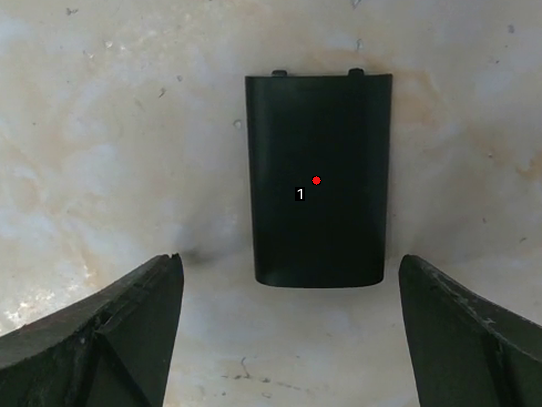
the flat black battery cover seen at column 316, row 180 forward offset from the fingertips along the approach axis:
1 cm
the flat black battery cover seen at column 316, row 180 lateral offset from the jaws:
1 cm to the right
